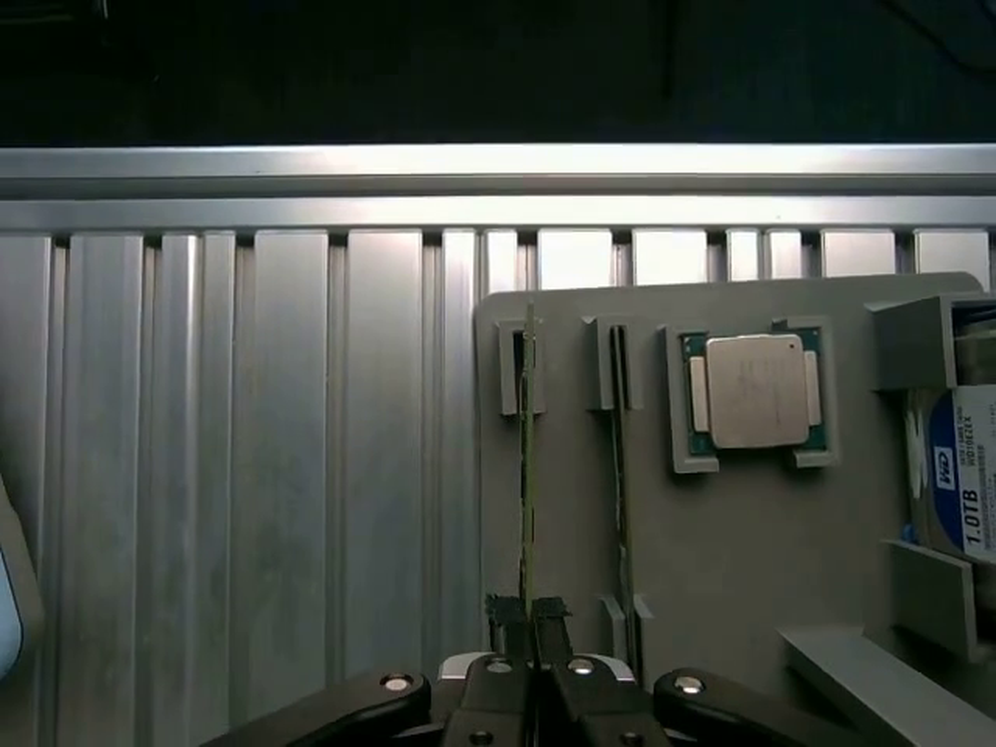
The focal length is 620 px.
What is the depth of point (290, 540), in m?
0.25
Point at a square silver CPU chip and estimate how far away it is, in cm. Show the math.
Location: (755, 372)
Endpoints: (753, 335), (761, 447)
Span in the image = √((761 - 753)² + (447 - 335)²) = 112 px
Real span ≈ 4.3 cm
Depth = focal length · real span / span in the image = 620 · 4.3 / 112 = 23.8 cm
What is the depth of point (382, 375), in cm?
25.6
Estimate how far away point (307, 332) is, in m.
0.26
